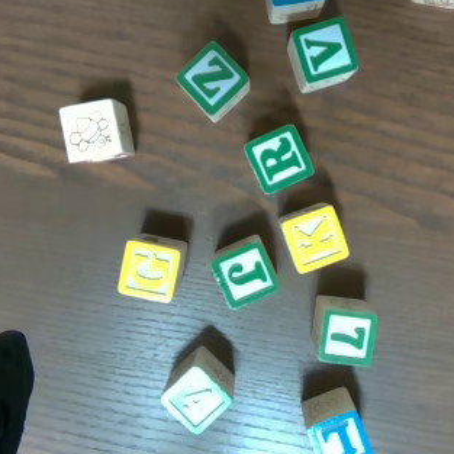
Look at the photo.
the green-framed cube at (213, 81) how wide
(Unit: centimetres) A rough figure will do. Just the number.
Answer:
3
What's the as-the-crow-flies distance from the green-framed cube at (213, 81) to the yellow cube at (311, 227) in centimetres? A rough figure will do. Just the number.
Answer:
9
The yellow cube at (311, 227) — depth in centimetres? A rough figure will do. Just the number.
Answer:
26
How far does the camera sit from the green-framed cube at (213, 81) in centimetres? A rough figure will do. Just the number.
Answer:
25
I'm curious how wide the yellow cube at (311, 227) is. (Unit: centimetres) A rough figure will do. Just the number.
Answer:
3
